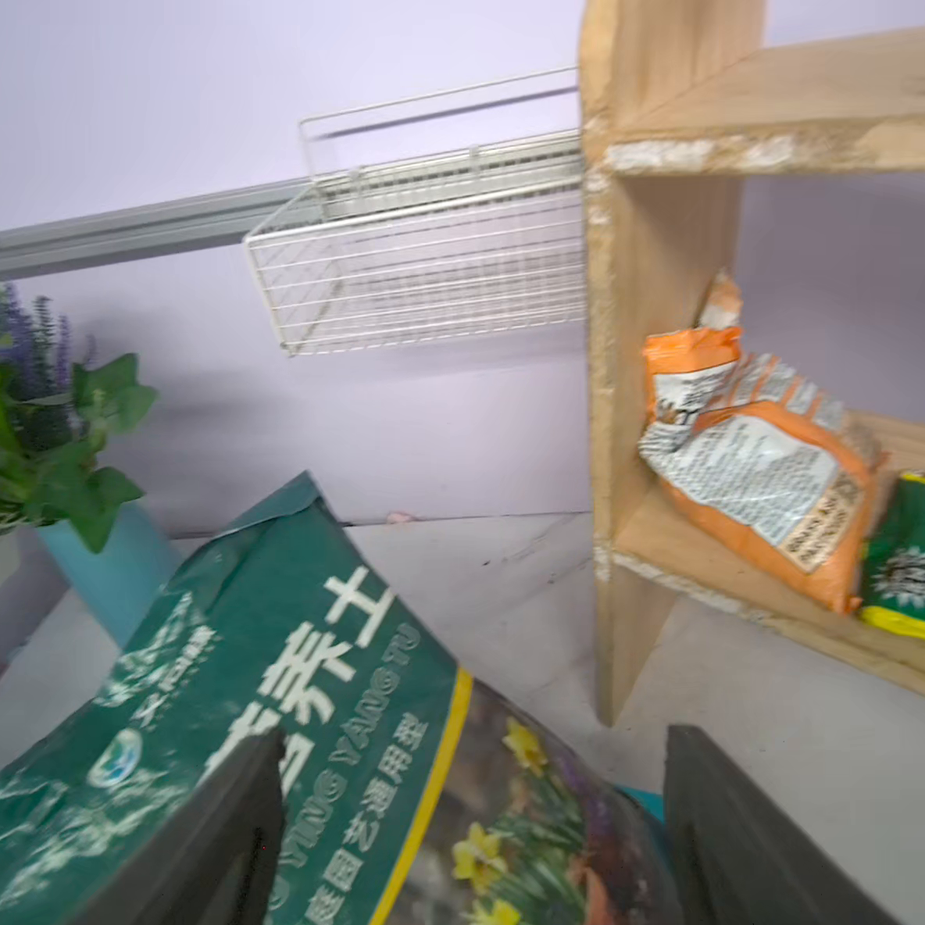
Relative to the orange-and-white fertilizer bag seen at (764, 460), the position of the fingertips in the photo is lower.
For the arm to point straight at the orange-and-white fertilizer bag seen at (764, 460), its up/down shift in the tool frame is 4 centimetres down.
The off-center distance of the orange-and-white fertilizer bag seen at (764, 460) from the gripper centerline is 16 centimetres to the right.
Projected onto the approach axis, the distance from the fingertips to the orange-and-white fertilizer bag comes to 20 centimetres.
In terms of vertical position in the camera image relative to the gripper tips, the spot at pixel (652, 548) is further up.
